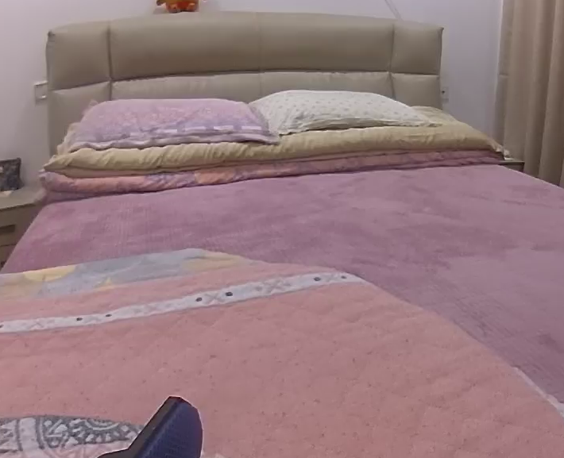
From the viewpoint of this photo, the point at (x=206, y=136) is 1638 mm away.
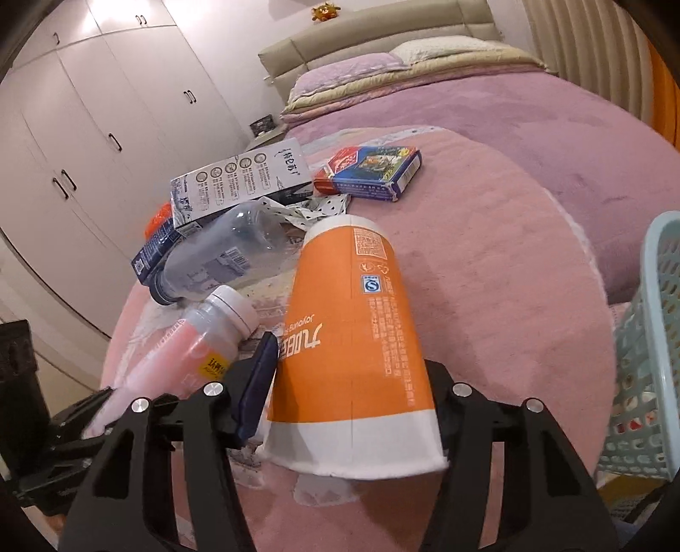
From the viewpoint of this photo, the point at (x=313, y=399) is 78 mm away.
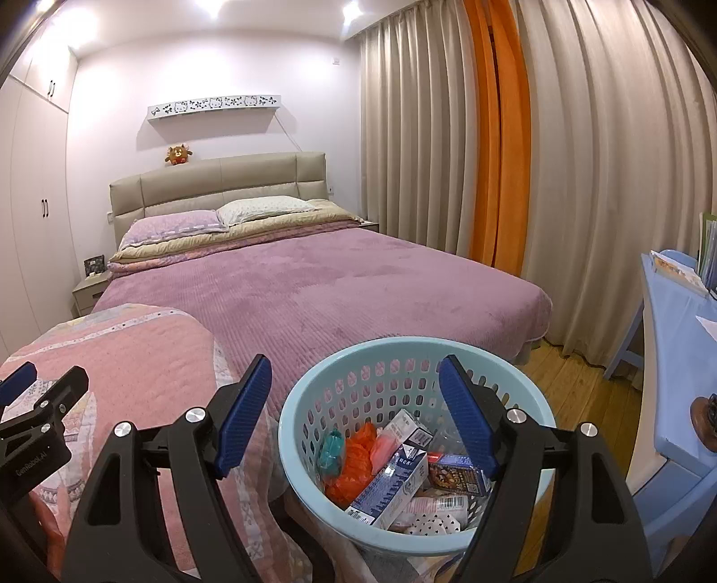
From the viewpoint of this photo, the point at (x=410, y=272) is 1104 mm away.
